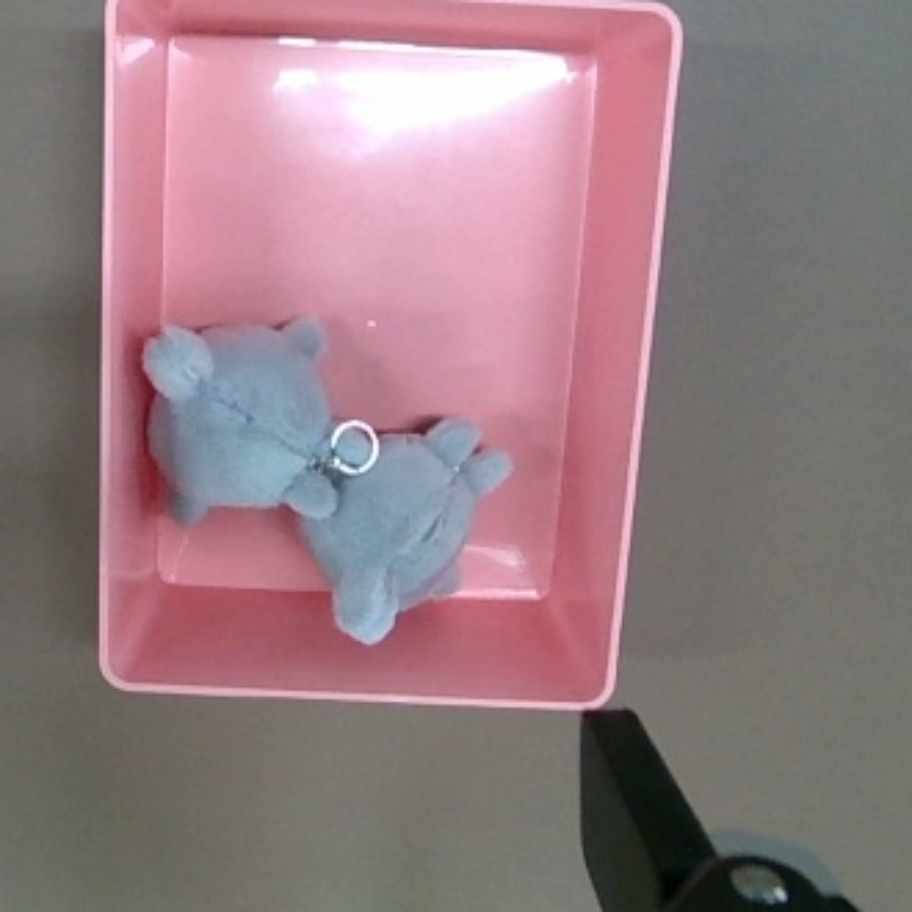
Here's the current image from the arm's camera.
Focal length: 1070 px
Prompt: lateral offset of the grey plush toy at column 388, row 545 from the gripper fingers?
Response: right 3.9 cm

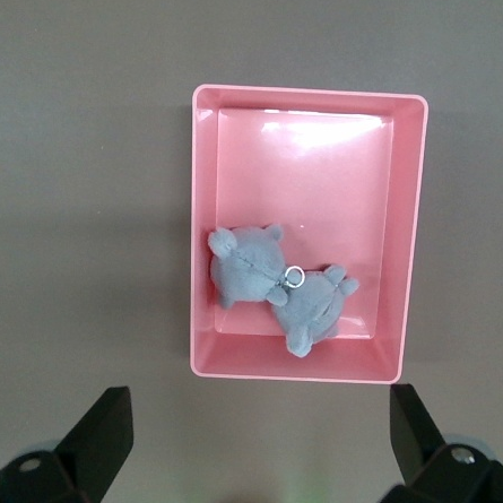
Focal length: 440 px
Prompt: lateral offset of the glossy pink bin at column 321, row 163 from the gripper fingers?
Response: right 5.5 cm

